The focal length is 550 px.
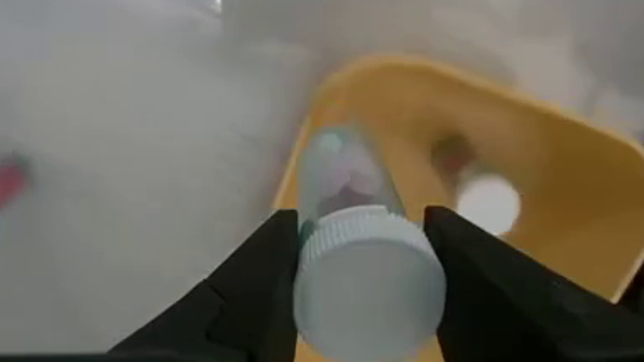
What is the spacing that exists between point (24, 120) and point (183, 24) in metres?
0.101

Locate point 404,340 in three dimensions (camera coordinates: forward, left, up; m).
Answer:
(0.091, -0.013, -0.026)

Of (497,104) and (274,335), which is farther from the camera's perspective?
(497,104)

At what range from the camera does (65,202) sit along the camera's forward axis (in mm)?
300

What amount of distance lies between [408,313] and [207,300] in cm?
3.5

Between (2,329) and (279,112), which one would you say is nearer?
(279,112)

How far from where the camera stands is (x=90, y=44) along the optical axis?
26.4cm

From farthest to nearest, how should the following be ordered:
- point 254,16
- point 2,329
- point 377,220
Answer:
1. point 2,329
2. point 254,16
3. point 377,220

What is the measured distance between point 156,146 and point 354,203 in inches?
8.09

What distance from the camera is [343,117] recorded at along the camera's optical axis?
26.1 cm

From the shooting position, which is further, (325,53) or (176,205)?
(176,205)

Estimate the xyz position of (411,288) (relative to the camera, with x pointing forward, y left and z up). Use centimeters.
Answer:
(8.8, -1.4, -1.7)

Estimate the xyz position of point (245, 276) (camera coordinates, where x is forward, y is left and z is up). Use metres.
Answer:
(0.077, 0.010, -0.013)

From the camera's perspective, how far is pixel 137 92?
0.273 m

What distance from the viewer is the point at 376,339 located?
3.56 inches

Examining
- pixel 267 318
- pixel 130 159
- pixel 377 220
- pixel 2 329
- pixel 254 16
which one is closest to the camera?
pixel 267 318

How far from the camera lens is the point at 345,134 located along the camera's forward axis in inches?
5.37

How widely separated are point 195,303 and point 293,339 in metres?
0.026

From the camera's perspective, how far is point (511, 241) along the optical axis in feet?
0.961

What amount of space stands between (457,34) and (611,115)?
0.088 m

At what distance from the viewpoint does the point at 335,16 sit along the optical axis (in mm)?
254

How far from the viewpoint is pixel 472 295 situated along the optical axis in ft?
0.270

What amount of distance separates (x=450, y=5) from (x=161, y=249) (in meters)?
0.200
